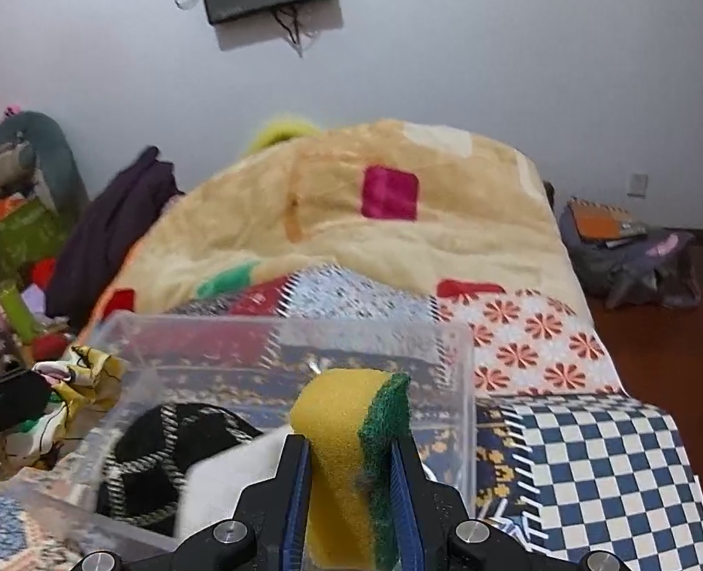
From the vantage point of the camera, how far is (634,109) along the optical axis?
3.975 ft

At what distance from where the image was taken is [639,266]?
3.532 feet

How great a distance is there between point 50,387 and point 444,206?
22.79 inches

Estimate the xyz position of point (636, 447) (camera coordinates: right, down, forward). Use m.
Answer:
(0.194, 0.102, 0.231)

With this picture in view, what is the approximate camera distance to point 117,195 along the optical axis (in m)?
0.831

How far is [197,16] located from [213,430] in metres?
1.467

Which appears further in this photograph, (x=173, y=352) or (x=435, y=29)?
(x=435, y=29)

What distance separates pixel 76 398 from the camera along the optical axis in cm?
14.8

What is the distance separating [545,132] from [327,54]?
0.767 meters

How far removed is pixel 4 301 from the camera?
837 millimetres

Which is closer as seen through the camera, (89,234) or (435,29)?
(89,234)

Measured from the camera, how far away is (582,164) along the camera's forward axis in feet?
4.484

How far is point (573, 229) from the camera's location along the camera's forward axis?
48.85 inches

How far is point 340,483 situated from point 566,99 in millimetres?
1525

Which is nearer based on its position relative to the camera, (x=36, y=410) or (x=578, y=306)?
(x=36, y=410)

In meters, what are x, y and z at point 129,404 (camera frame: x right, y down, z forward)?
(-0.173, 0.088, 0.297)

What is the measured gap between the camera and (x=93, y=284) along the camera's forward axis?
729 millimetres

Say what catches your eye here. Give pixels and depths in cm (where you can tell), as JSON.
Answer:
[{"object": "clear bin", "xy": [288, 337]}, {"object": "yellow-and-green sponge", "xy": [351, 442], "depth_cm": 10.8}]
